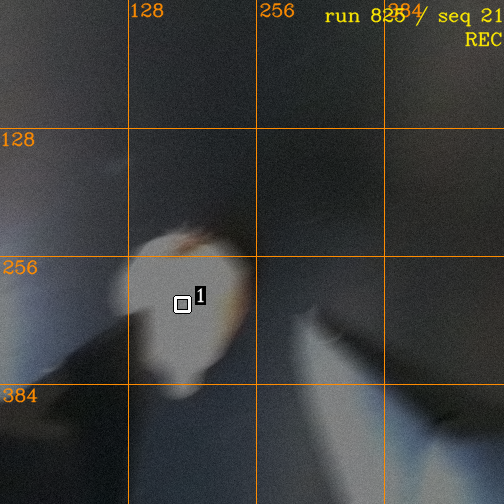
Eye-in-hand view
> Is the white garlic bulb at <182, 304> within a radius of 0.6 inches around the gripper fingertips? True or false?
false
